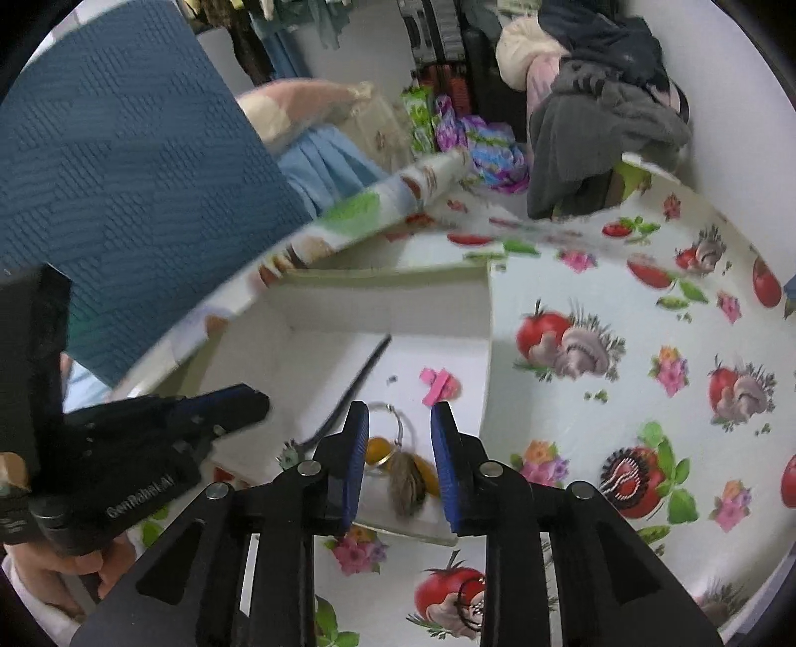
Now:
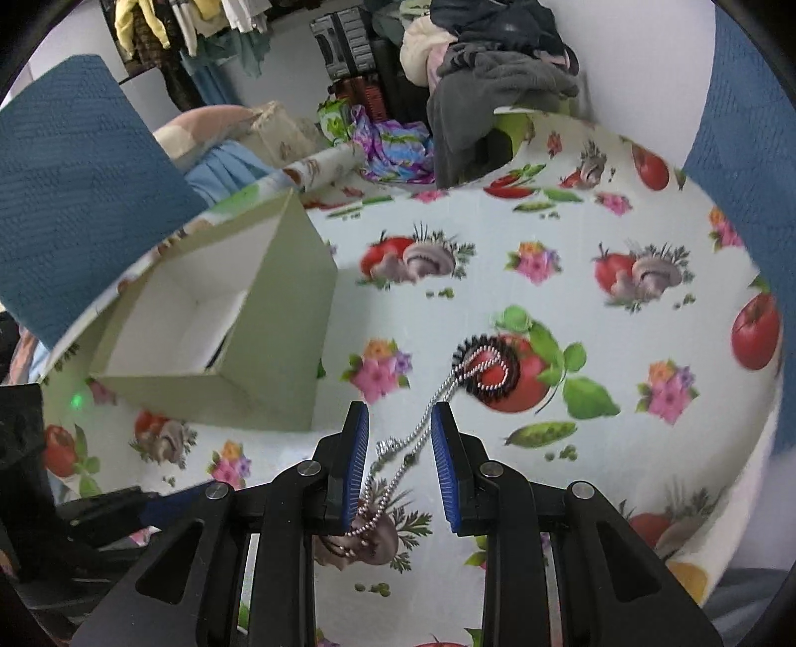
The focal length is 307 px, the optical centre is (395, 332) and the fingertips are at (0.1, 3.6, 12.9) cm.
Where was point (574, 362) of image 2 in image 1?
[681, 475]
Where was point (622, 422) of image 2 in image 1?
[697, 527]
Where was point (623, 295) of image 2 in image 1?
[723, 413]
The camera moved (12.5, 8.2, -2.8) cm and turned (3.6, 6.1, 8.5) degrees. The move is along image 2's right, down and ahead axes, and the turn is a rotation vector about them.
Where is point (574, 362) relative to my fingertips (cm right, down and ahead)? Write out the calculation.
In image 1: (681, 475)
Lens distortion: too large to triangulate
Depth: about 21.4 cm
Right of the camera: about 14.3 cm
Down from the camera: about 2.4 cm
Offset = (right, down, depth) - fingertips = (14.3, 2.4, 21.4) - (0.1, 3.6, 12.9) = (14.2, -1.2, 8.5) cm
Would closing now pinch that exact spot? no
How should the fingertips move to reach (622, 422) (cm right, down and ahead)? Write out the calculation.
In image 1: (697, 527)
Lens distortion: too large to triangulate
Depth: about 17.7 cm
Right of the camera: about 17.2 cm
Down from the camera: about 6.8 cm
Offset = (right, down, depth) - fingertips = (17.2, 6.8, 17.7) - (0.1, 3.6, 12.9) = (17.1, 3.2, 4.8) cm
Would closing now pinch that exact spot? no
